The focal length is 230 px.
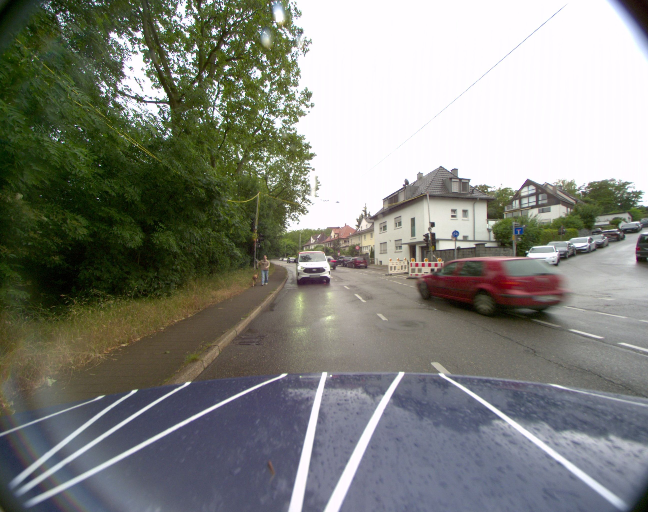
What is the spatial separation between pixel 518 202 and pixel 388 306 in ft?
214

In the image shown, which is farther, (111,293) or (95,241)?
(111,293)

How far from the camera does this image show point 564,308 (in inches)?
155

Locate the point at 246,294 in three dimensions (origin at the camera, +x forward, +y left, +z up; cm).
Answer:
(960, 334, -152)

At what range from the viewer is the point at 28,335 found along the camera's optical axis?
387cm

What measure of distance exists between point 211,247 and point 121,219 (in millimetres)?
6018

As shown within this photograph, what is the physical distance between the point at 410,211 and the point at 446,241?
7225mm

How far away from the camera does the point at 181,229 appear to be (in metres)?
6.01

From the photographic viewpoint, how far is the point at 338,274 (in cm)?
2001

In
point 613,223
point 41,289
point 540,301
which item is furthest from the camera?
point 613,223

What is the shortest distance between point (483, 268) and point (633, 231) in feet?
207

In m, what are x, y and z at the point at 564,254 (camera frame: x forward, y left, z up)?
(20.37, -21.37, 0.36)

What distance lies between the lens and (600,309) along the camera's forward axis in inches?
154

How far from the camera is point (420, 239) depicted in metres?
24.7

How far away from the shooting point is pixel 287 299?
913 centimetres

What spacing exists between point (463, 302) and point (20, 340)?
8.77 m

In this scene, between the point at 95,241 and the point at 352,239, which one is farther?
the point at 352,239

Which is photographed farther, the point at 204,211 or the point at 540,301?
the point at 204,211

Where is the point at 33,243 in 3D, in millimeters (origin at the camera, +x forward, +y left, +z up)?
(3785, 4861, 255)

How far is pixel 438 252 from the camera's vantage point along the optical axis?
1839cm

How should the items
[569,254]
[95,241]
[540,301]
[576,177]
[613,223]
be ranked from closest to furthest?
[540,301], [95,241], [569,254], [613,223], [576,177]

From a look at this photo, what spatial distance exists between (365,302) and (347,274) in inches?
484

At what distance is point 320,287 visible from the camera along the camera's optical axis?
1233 centimetres
